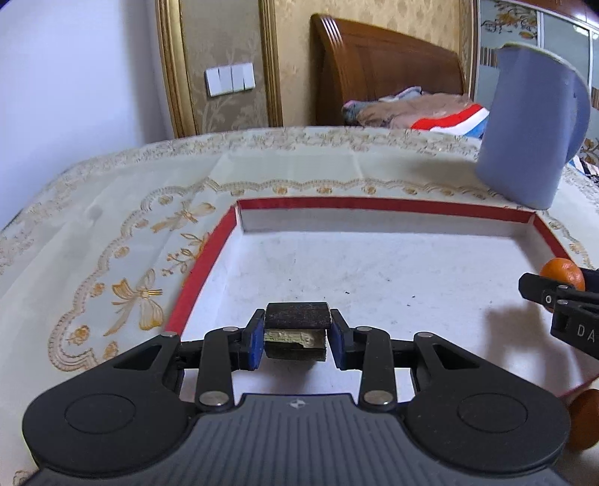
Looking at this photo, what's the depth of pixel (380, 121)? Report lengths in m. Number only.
0.916

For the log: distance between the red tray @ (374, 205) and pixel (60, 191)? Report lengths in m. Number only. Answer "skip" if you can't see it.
0.582

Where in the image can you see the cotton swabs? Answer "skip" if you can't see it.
skip

